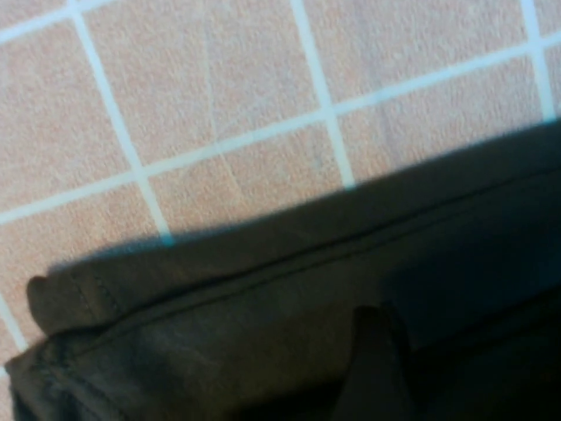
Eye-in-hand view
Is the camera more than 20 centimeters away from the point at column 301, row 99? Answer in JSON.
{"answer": false}
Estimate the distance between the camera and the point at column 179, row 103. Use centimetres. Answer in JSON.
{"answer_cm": 12.2}
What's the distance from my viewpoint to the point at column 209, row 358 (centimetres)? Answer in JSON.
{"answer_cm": 12.9}
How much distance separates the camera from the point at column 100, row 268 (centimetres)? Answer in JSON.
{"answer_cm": 12.7}
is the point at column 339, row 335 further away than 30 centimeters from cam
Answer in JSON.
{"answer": false}
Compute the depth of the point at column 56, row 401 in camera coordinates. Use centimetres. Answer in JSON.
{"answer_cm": 12.5}
